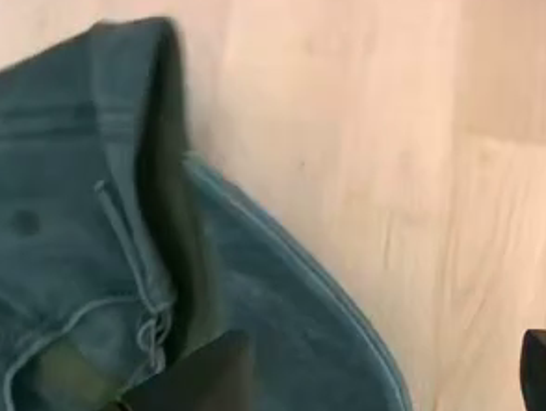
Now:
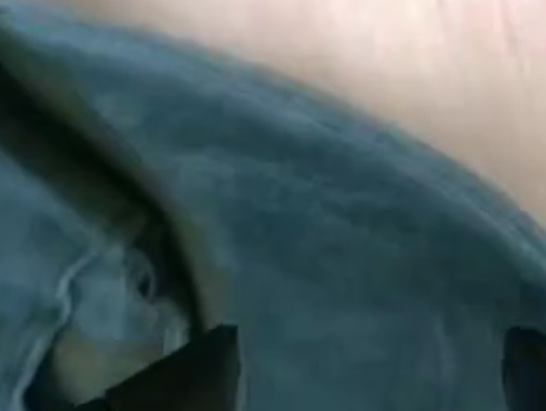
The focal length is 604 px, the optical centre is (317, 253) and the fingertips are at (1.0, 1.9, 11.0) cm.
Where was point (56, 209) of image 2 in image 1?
[106, 258]
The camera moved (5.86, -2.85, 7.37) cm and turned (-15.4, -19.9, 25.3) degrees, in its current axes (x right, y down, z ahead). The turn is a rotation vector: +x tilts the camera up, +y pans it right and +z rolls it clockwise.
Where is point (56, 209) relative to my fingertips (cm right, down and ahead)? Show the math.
Same point in image 1: (106, 258)
Lens distortion: small
With the camera's turn undone = (106, 258) rotated by (15.4, 19.9, -25.3) degrees = (303, 143)
Shift in x = 303 - 56 = 247 px
Pixels from centre = 303 - 317 = -14 px
Depth = (focal length * move right - pixels from centre * move ahead) / shift = (604 * 5.86 - (-14) * 7.37) / 247 = (3539.44 - (-103.18)) / 247 = 3642.62 / 247 = 14.7 cm
Right of the camera = (x - centre x) * depth / focal length = (56 - 317) * 14.7 / 604 = -6.4 cm
Down from the camera = (y - centre y) * depth / focal length = (209 - 253) * 14.7 / 604 = -1.1 cm
Offset = (right, down, depth) - fingertips = (-6.4, -1.1, 14.7) - (1.0, 1.9, 11.0) = (-7.4, -3.0, 3.7) cm
Between the fingers? no
